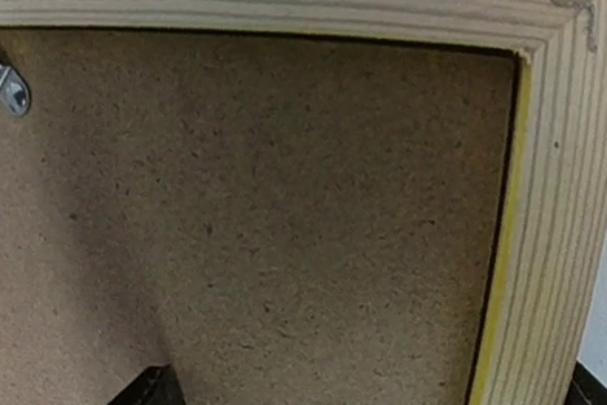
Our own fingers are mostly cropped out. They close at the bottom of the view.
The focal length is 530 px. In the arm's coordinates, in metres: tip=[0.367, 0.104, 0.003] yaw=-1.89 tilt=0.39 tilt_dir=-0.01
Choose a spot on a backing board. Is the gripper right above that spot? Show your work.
Backing board: at (264, 218)
Going straight down, the gripper lands at: (357, 397)
Gap right in the picture ≈ -0.014 m
Gap up in the picture ≈ 0.037 m
Picture right, in the arm's axes = (cos(yaw), sin(yaw)) = (cos(-1.89), sin(-1.89)) = (-0.314, -0.949)
Picture up, in the arm's axes = (-sin(yaw), cos(yaw)) = (0.949, -0.314)
Move = gap right * picture right + gap up * picture up = -0.014 * (-0.314, -0.949) + 0.037 * (0.949, -0.314) = (0.040, 0.002) m
Target = tip + move = (0.367, 0.104) + (0.040, 0.002) = (0.407, 0.106) m
Distance to move = sqrt(0.040^2 + 0.002^2) = 0.040 m
Lined up (within 0.02 m)? 0.040 >= 0.02, so no
